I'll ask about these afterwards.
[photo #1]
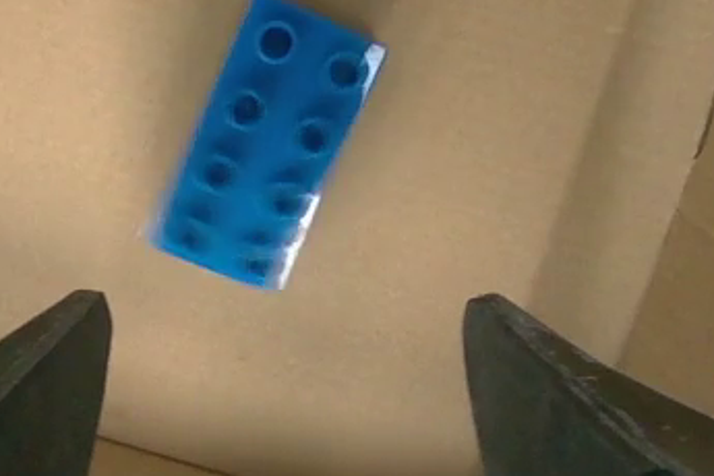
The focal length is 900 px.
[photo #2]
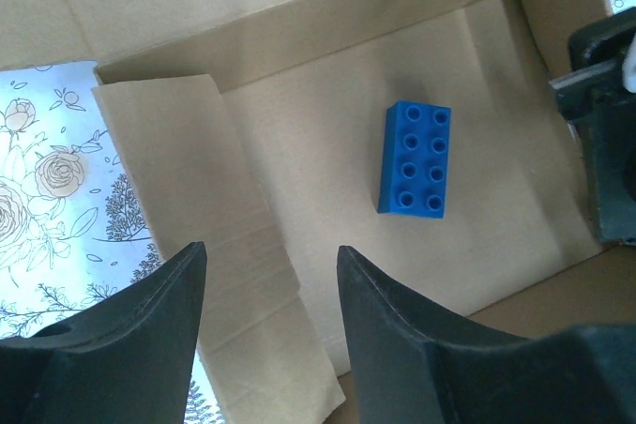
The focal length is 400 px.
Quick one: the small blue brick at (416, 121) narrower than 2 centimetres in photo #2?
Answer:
No
